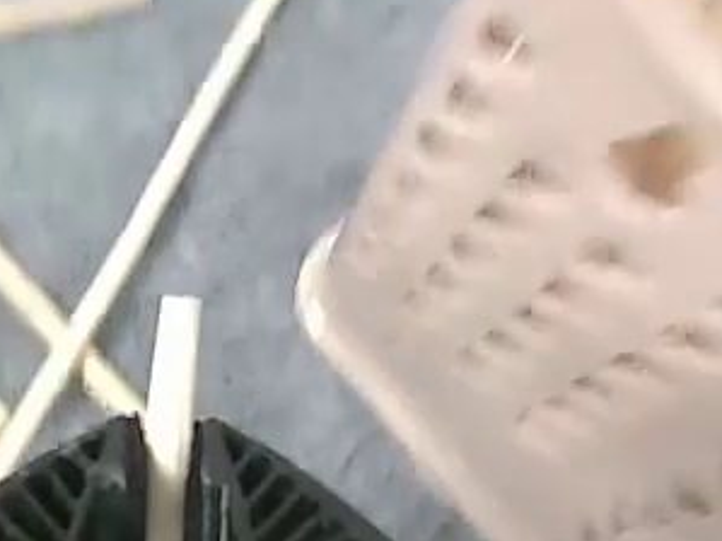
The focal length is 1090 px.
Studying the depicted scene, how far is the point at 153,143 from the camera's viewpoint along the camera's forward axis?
0.270 metres

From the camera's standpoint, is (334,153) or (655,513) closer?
(655,513)

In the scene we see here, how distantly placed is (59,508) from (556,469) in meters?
0.128

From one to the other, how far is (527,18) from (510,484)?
128 millimetres

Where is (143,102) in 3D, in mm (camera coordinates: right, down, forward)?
(-55, -43, 272)

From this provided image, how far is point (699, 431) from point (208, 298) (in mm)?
127

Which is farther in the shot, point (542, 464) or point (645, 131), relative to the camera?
point (542, 464)

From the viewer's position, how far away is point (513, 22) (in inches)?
5.58

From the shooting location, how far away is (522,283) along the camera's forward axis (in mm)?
182

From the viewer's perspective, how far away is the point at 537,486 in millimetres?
231

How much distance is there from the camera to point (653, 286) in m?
0.154

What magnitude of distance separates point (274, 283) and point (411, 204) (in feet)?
0.259

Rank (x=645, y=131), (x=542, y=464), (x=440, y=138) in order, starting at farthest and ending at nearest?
(x=542, y=464)
(x=440, y=138)
(x=645, y=131)

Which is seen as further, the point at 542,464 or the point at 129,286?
the point at 129,286

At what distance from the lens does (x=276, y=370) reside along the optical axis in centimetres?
25.9

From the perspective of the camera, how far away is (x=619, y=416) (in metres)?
0.185

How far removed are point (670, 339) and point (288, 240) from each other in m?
0.128

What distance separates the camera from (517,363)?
0.201 metres

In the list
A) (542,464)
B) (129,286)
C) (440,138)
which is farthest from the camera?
(129,286)

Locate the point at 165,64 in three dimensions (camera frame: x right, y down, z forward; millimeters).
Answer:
(-50, -53, 277)

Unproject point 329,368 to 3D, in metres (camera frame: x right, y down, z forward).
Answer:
(-0.008, 0.024, 0.262)

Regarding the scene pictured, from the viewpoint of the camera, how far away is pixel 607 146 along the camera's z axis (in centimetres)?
14.2

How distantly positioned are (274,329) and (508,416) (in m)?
0.067
